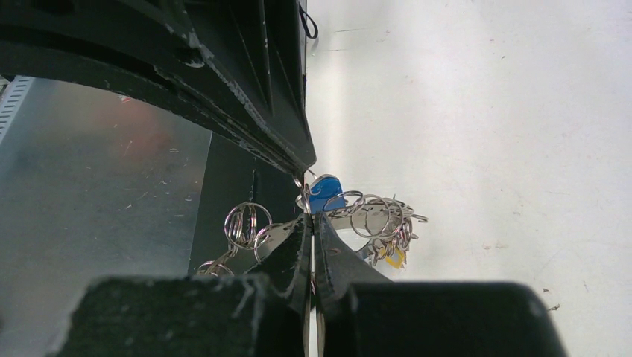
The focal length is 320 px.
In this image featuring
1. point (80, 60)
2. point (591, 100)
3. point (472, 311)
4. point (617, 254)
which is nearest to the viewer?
point (472, 311)

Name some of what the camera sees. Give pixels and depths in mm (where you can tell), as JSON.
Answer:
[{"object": "grey metal sheet", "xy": [98, 171], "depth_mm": 431}, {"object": "blue key", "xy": [327, 192], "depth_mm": 171}, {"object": "yellow key", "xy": [396, 257]}]

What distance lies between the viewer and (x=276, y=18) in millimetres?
130

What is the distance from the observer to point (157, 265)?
0.36 m

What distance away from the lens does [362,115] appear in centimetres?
41.9

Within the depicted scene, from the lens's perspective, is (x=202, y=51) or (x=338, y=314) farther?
(x=202, y=51)

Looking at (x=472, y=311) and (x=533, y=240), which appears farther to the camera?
(x=533, y=240)

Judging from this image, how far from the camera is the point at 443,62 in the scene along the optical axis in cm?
44.4

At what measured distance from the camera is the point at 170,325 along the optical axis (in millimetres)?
30

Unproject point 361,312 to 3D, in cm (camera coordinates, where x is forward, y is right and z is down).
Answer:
(3.1, 0.4, 1.3)

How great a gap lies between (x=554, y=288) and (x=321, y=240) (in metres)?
0.30

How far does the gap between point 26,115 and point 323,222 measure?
0.60m

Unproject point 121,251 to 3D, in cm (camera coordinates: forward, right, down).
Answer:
(37.4, -22.9, 8.2)

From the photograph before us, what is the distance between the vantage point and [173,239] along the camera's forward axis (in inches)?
14.65

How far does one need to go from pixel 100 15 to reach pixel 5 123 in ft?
1.99

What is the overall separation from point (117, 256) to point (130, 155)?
0.460ft

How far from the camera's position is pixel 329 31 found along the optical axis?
501 millimetres

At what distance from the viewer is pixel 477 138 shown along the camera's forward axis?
383mm
